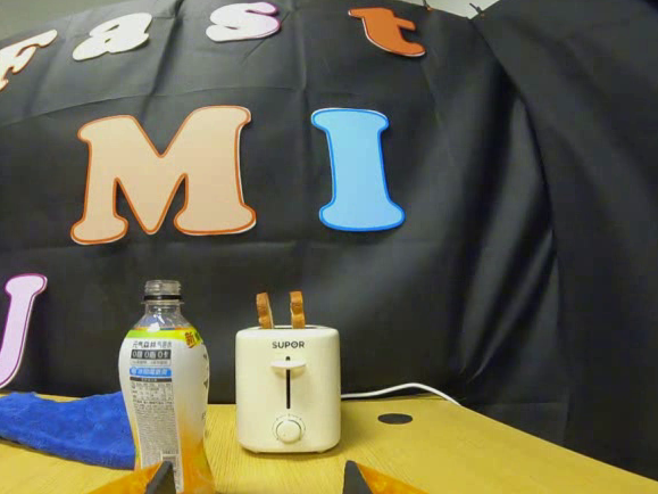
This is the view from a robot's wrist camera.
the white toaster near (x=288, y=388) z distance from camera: 14.9in.
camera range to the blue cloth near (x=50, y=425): 12.2in.
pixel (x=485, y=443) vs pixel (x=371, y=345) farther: Pixel (x=371, y=345).
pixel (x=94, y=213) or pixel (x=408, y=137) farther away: Pixel (x=408, y=137).
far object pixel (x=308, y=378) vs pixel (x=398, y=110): Pixel (x=398, y=110).
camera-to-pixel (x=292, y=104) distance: 32.8in.
